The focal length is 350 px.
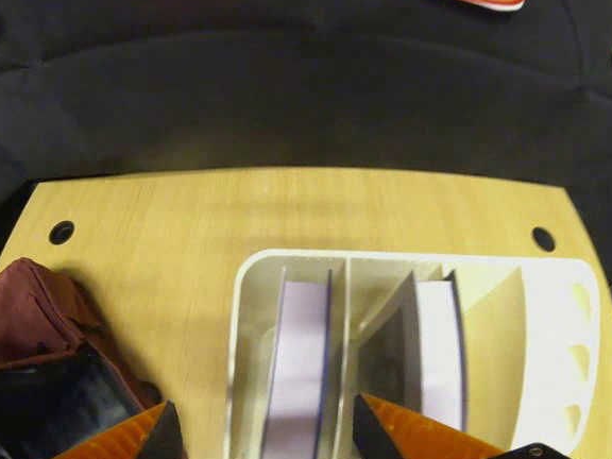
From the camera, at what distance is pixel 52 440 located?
246 mm

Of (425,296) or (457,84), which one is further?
(457,84)

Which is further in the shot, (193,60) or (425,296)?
(193,60)

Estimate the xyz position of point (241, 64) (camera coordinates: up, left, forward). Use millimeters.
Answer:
(203, 60, 322)

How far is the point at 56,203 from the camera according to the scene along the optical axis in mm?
525

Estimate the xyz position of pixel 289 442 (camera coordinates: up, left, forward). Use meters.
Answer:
(-0.130, 0.004, 0.152)

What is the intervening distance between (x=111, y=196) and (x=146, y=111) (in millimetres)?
231

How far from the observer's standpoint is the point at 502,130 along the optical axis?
0.399 meters

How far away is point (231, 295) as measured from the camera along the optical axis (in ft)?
1.412

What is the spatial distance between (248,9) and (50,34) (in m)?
0.218

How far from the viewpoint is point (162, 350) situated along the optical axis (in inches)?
14.85

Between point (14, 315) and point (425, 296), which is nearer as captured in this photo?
point (425, 296)

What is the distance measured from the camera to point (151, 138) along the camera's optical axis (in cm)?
44.9

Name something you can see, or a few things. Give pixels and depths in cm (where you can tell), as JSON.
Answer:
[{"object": "schoolbag", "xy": [27, 318], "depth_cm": 29.5}, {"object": "bookshelf", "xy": [568, 318]}]

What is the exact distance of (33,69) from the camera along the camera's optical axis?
0.273 m

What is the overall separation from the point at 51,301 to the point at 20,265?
8.1cm

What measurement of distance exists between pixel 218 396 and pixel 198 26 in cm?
46.0

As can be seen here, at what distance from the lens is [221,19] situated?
0.258 metres
